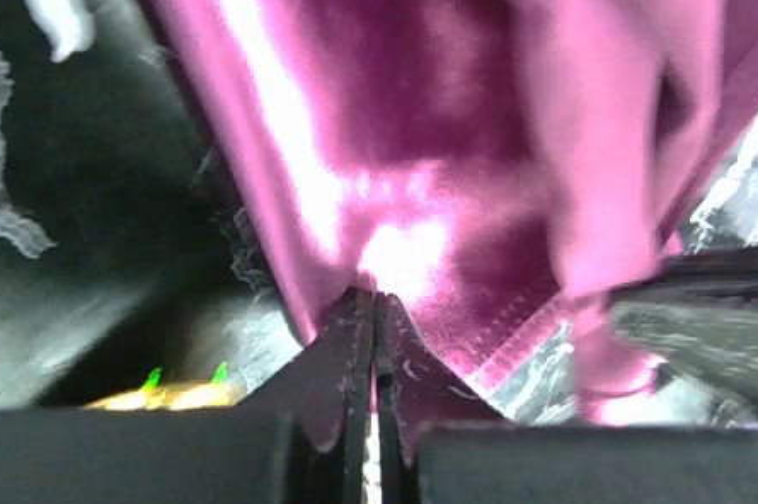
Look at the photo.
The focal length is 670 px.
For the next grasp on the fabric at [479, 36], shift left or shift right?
Right
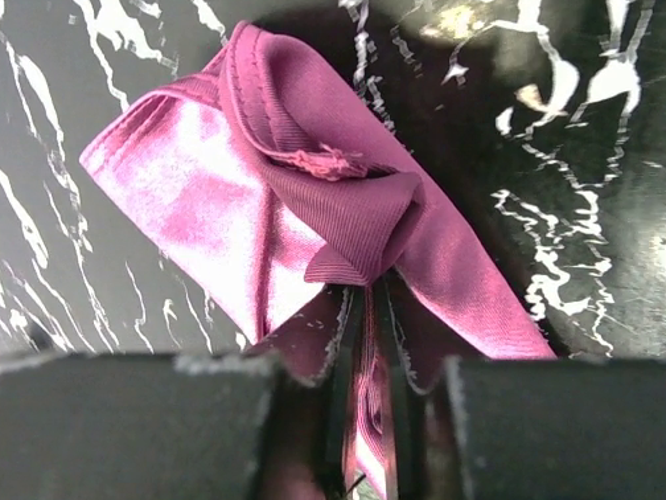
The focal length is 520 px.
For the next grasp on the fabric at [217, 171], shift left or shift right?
Left
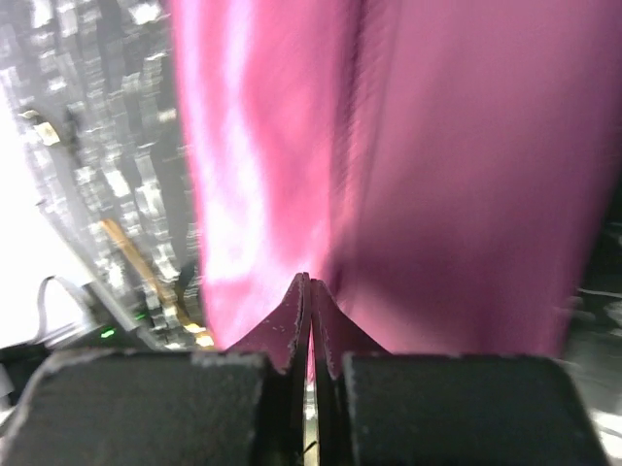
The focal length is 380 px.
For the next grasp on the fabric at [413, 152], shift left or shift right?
Right
